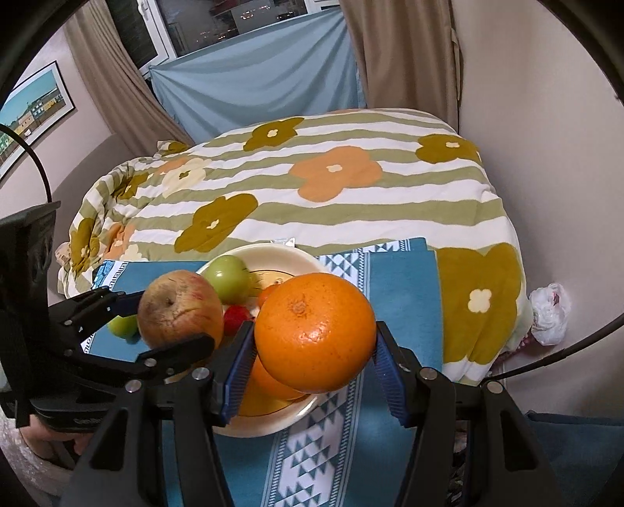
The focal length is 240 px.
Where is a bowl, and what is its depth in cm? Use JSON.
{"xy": [272, 263], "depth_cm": 26.8}
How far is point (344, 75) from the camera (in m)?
1.006
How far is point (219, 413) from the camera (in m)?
0.060
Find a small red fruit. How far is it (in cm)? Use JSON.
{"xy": [234, 316], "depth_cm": 22.3}
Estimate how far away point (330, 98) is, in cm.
113.7
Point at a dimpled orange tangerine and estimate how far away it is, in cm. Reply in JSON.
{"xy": [315, 326], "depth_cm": 8.9}
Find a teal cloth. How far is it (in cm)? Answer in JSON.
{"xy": [345, 454], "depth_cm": 15.3}
